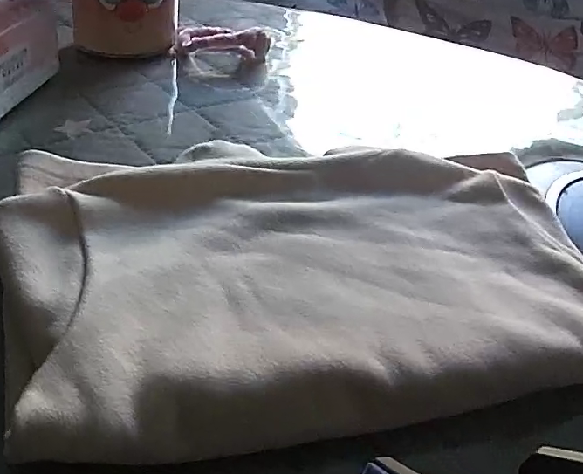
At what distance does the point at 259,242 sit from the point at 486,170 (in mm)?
170

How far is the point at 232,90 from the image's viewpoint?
0.44 metres

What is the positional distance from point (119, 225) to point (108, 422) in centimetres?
10.3

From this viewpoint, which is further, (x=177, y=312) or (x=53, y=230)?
(x=53, y=230)

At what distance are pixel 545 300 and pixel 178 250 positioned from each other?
0.15 meters

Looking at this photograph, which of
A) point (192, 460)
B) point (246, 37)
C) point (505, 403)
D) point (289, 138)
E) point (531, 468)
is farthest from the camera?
point (246, 37)

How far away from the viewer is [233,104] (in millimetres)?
418

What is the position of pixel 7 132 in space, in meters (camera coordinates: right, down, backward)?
(-0.163, -0.064, -0.350)

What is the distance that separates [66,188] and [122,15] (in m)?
0.23

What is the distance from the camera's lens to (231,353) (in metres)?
0.20

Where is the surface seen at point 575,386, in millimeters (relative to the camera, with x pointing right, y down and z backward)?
(124, 59, -254)

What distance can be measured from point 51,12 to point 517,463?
37.3 centimetres

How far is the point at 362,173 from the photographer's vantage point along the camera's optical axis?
0.31 m

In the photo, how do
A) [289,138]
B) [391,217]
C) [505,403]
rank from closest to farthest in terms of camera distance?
[505,403]
[391,217]
[289,138]

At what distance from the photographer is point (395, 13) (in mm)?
1752

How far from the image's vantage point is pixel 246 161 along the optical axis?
0.30m

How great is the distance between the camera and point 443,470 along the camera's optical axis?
8.18 inches

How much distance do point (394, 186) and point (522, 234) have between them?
6.7cm

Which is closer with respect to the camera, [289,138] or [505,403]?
[505,403]

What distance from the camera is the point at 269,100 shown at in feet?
1.42

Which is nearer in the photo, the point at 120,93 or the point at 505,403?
the point at 505,403

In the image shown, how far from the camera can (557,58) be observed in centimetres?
173.2

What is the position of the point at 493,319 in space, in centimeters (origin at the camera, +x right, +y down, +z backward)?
(7.9, 3.0, -24.3)
